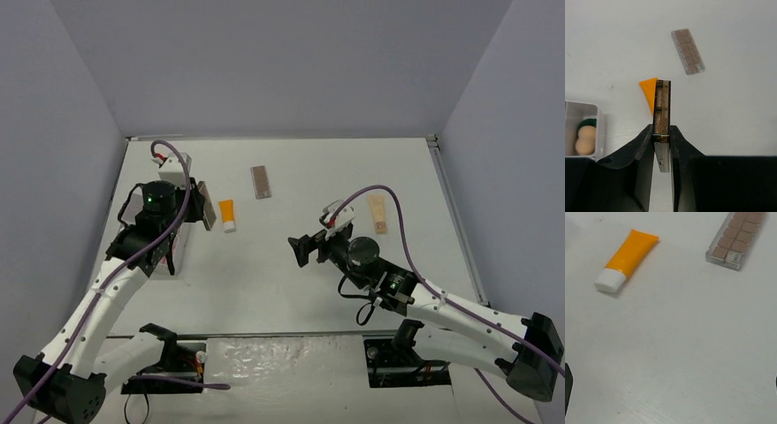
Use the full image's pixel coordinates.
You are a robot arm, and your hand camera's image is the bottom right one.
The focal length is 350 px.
Prompt: Any idea how wide the loose orange tube seen at x=626, y=261 is?
Response: about 1.4 inches

